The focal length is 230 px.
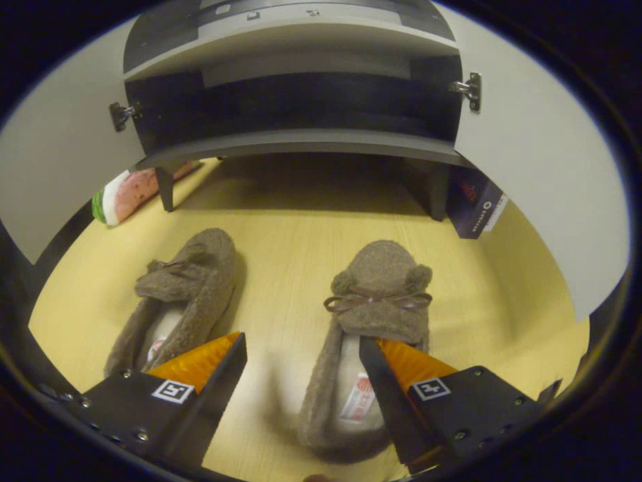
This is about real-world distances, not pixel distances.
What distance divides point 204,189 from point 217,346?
1.219ft

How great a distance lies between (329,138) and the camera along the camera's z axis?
0.231 meters

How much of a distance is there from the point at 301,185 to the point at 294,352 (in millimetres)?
298

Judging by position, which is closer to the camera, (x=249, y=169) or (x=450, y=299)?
(x=450, y=299)

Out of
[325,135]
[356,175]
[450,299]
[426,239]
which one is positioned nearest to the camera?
[450,299]

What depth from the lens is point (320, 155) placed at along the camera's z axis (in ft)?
1.540

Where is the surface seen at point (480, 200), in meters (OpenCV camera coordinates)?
(0.209, -0.061, 0.227)

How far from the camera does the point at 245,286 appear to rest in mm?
229

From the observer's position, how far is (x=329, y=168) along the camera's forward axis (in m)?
0.419

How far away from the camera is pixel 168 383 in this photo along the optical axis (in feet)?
0.191

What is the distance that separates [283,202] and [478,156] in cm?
28.0

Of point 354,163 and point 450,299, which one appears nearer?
point 450,299

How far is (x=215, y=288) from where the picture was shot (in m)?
0.177

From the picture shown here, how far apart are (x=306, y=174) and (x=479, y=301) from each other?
367mm

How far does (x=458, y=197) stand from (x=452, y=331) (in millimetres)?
213

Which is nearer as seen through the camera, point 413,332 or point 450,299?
point 413,332

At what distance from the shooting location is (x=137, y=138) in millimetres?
213

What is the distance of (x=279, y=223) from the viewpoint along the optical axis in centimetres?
30.0

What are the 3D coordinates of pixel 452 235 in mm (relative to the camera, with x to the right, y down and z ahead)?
(193, -11, 282)

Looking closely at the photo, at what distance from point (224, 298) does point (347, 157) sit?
0.416 m

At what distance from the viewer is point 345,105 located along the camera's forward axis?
0.443 meters

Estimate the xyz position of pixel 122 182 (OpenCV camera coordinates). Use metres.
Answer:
(-0.368, -0.131, 0.275)

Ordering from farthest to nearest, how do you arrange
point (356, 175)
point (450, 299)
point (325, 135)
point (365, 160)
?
point (365, 160)
point (356, 175)
point (325, 135)
point (450, 299)
